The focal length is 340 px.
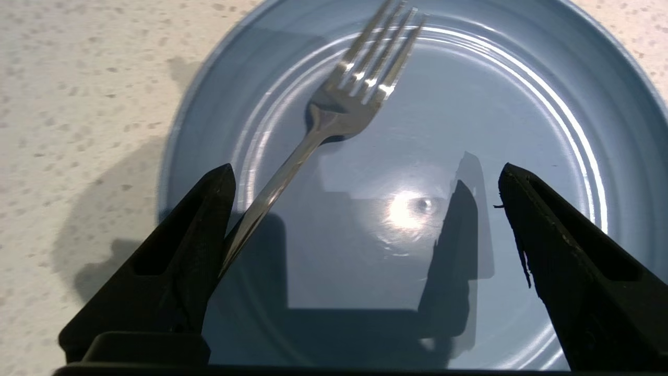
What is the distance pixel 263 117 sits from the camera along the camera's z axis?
13.6 centimetres

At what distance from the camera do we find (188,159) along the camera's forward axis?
0.119 m

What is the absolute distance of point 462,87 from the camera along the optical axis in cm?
14.6

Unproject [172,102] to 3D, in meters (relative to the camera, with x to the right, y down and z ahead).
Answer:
(-0.068, -0.038, 0.141)

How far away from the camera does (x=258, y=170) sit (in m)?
0.134

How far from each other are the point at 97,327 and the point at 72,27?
141mm

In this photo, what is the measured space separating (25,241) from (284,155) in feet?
0.341

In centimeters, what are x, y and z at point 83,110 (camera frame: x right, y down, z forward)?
(-10.3, -3.3, 13.7)

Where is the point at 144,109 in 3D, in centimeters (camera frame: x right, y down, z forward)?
(-7.9, -3.4, 13.9)

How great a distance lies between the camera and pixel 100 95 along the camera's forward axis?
0.455 ft

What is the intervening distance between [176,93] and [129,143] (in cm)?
2.8

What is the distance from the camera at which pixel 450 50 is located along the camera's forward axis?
14.6 cm

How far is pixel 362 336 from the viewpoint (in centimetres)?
13.0

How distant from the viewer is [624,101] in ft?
0.442

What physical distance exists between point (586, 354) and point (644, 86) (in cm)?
11.4

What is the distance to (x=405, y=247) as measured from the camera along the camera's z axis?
0.446ft

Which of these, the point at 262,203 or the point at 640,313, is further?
the point at 262,203

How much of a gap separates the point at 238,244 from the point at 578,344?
0.352ft

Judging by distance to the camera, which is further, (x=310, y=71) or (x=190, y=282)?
(x=310, y=71)

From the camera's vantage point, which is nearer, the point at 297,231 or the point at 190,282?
the point at 190,282

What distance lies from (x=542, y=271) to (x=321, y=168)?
83 millimetres
